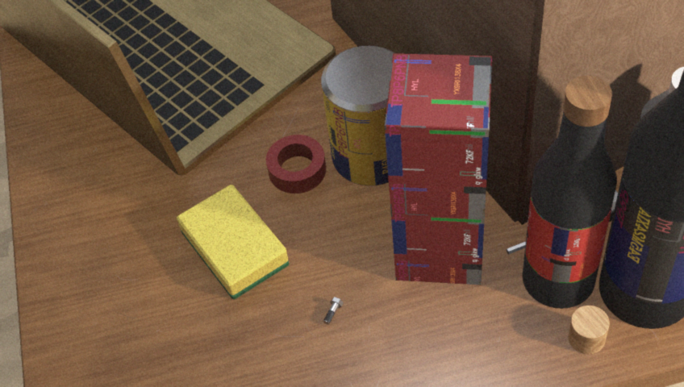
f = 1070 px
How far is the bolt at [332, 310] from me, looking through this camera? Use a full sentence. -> The z-distance from the camera to the bolt at [332, 310] is 88.0cm.
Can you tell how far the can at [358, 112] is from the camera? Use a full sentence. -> The depth at the can at [358, 112] is 87.5cm.
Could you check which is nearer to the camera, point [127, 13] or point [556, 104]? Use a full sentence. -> Between point [556, 104] and point [127, 13], the nearer to the camera turns out to be point [556, 104].
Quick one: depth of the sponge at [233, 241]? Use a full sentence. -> The camera sees the sponge at [233, 241] at a depth of 90.7cm.
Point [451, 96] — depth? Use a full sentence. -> The estimated depth of point [451, 96] from the camera is 74.7cm.
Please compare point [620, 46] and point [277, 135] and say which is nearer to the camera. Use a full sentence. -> When point [620, 46] and point [277, 135] are compared by distance to the camera, the closer is point [620, 46].
